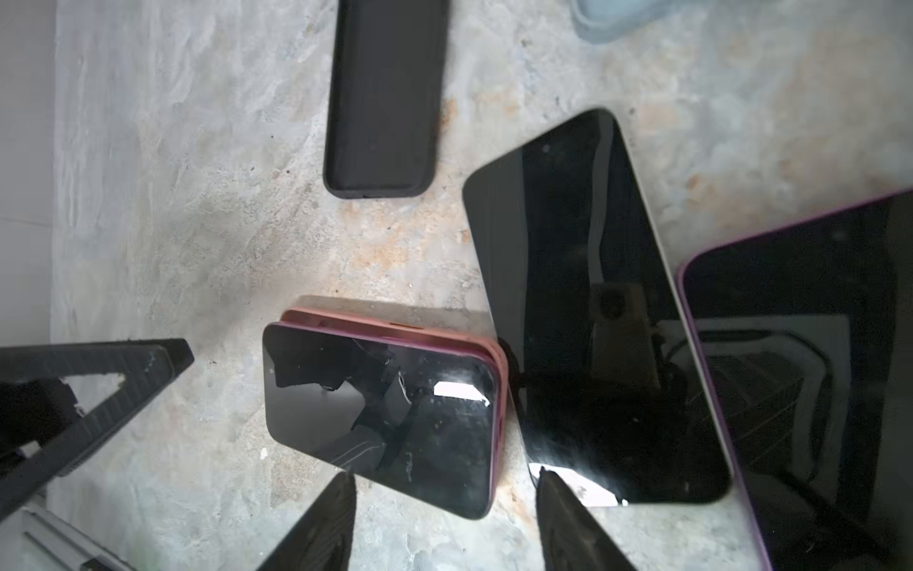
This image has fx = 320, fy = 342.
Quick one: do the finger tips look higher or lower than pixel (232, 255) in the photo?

Lower.

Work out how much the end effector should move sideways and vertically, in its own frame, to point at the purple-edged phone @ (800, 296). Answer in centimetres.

Right: 12 cm and up: 4 cm.

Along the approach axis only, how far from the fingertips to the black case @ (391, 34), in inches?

7 in.

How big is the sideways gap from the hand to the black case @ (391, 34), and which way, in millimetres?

Left: 25 mm.

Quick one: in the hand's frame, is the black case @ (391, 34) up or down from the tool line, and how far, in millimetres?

Up: 136 mm.

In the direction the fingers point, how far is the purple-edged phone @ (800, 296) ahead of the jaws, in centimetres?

3 cm.

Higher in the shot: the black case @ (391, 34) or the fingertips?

The black case @ (391, 34).

